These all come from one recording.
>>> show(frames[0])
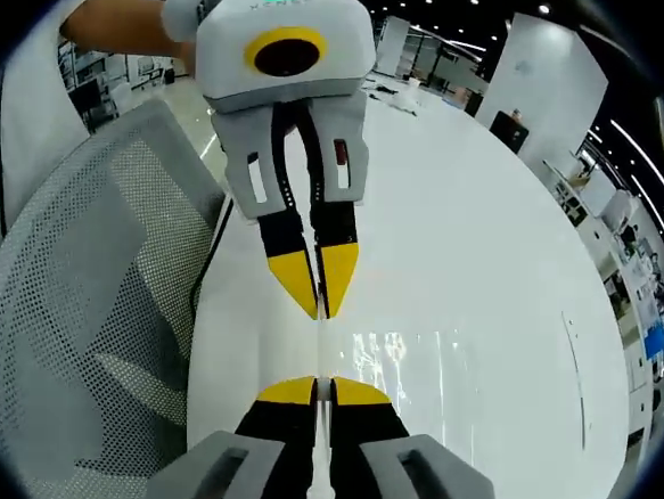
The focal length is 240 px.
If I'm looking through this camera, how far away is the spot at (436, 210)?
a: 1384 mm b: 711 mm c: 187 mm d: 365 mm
d
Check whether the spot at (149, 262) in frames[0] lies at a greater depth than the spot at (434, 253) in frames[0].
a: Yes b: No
b
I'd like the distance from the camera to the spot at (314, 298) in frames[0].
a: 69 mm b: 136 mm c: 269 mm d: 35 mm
b
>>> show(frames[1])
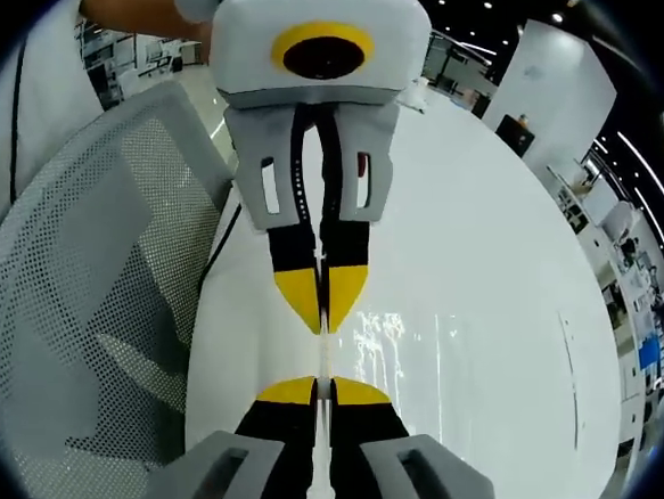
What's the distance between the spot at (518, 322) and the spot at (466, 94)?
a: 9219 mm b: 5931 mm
b
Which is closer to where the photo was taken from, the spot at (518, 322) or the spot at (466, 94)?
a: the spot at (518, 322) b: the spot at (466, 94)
a
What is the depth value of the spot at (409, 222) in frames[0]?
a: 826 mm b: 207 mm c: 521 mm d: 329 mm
d
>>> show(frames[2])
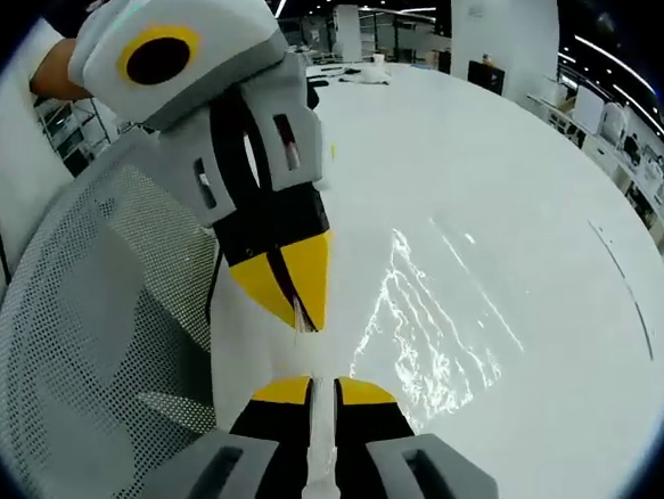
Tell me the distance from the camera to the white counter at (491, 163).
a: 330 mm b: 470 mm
a
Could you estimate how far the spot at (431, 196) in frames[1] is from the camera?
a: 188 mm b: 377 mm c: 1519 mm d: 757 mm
b
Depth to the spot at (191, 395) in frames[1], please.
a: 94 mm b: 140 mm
b
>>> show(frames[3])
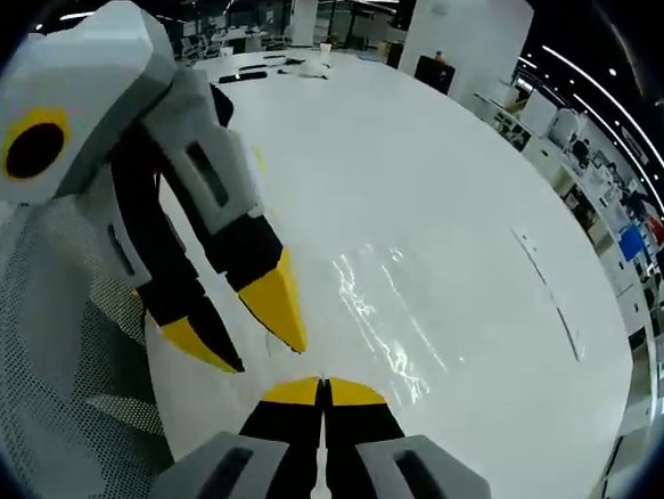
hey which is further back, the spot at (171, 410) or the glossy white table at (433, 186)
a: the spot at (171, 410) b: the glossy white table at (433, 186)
b
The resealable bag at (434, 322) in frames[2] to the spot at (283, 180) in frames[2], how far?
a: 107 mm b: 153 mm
b
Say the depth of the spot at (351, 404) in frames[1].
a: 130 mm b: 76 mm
b
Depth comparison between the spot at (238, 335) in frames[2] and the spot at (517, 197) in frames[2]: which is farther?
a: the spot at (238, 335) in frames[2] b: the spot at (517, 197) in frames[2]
b
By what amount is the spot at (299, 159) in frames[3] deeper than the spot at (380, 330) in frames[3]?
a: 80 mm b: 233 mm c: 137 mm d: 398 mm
c
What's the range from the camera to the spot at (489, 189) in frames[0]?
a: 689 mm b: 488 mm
b
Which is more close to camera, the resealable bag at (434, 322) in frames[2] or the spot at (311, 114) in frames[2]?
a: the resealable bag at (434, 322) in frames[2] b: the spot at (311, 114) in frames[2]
b
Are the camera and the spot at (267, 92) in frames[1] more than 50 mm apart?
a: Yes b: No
a
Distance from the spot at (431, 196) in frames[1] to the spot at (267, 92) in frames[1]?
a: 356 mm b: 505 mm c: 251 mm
a
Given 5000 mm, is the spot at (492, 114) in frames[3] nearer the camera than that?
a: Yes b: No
a
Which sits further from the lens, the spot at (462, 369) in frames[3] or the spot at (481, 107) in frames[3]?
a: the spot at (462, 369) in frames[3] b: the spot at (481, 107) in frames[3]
b
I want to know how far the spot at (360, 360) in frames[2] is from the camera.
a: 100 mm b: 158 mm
b
